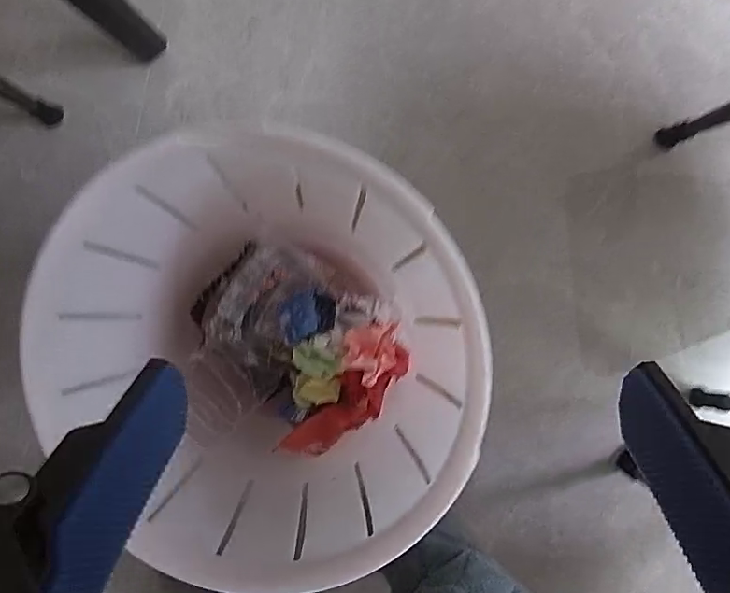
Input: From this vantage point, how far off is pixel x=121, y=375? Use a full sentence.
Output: The depth at pixel x=121, y=375 is 36.6 cm.
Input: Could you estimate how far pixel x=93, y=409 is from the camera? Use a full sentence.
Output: Seen from the camera, pixel x=93, y=409 lies at a depth of 32.6 cm.
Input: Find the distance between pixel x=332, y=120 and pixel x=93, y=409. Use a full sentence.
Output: Measured in 3D, the distance from pixel x=332, y=120 to pixel x=93, y=409 is 58.2 cm.
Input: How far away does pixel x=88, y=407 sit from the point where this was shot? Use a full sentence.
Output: From where the picture was taken, pixel x=88, y=407 is about 32.1 cm away.
